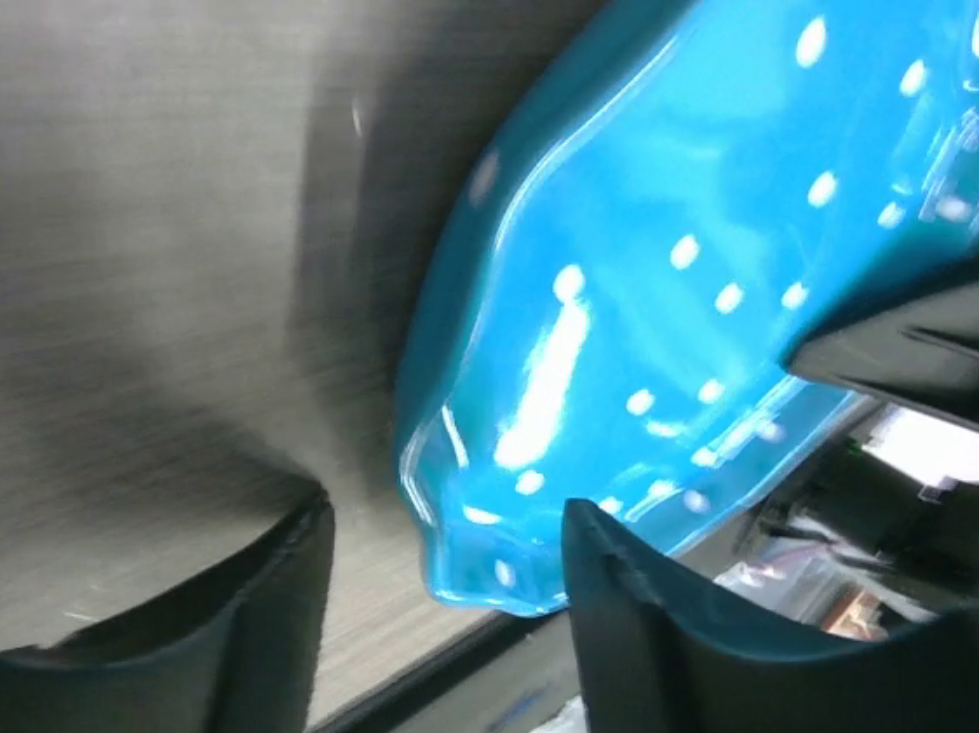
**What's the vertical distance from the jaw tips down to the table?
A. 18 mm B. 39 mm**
A

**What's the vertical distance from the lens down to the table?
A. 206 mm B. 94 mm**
B

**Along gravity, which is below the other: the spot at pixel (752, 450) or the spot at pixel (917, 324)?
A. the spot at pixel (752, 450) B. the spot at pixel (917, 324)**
A

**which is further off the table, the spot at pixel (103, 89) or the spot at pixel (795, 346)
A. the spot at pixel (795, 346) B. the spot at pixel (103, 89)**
A

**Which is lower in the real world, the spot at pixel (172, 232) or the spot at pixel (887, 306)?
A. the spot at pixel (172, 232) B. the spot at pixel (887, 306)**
A

